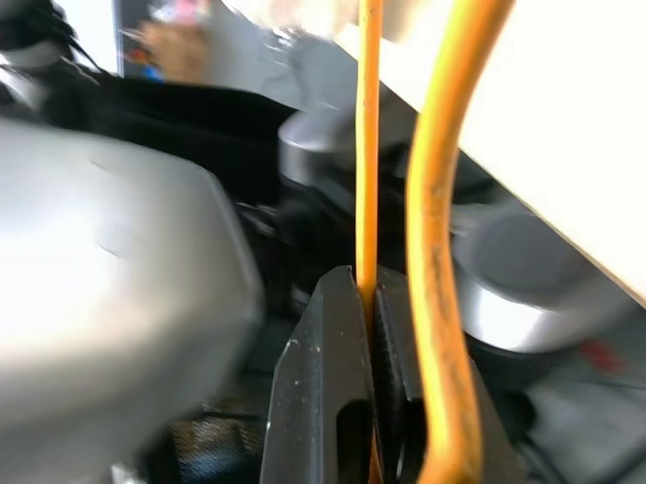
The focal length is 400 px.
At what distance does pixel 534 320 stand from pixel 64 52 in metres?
0.46

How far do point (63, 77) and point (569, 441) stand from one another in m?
1.07

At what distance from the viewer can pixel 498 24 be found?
52 mm

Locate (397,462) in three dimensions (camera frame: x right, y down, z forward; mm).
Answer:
(12, 35, 63)

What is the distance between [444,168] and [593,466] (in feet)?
3.42

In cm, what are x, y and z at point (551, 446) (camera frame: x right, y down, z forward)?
(48.5, 43.5, 82.6)

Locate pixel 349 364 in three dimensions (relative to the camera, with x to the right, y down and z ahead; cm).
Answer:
(0.5, 2.0, 6.3)

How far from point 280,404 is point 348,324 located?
1.8cm

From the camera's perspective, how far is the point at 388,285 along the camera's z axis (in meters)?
0.07

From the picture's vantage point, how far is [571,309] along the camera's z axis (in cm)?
22.8

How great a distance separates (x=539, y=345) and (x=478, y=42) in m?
0.23

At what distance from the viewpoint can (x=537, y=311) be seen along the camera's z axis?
223 millimetres

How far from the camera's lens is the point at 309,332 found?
7.1cm

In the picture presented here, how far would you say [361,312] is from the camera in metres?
0.07

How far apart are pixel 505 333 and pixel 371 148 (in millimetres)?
196

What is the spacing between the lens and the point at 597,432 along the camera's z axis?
2.694ft

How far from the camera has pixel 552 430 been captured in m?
0.83

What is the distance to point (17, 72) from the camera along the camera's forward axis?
14.11 inches
